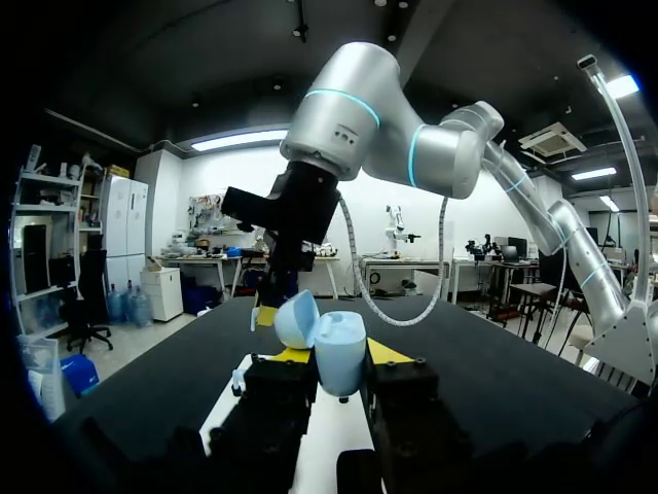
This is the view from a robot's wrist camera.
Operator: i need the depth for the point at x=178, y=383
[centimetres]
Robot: Approx. 18.4 centimetres.
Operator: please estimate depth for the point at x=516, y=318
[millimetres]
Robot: Approx. 2450 millimetres.
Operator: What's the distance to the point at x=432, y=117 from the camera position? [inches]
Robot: Approx. 103.1 inches.
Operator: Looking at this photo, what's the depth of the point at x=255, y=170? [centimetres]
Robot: Approx. 297.1 centimetres.
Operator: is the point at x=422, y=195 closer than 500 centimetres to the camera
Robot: Yes.
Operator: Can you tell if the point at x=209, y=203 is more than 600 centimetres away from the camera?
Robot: No.
